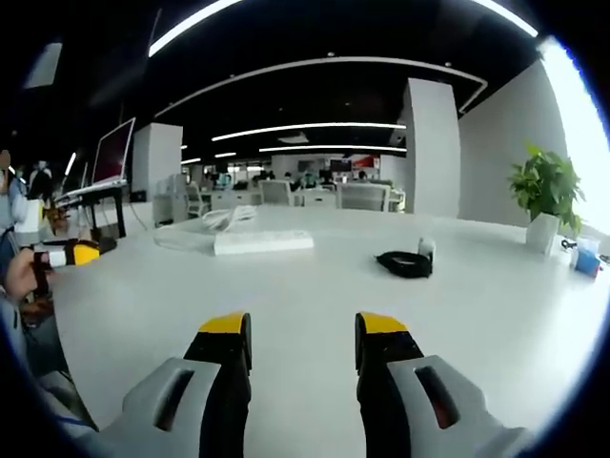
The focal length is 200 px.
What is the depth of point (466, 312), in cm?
17.6
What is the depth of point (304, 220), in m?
0.822
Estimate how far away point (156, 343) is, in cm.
13.1
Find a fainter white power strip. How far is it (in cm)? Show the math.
Pixel: (274, 240)
Edge pixels: (214, 244), (311, 238)
Size in pixels = sqrt((311 - 214)^2 + (244 - 238)^2) = 97 px
Real size ≈ 21.2 cm
Distance from the camera = focal length * real size / size in pixels = 200 * 21.2 / 97 = 43.7 cm
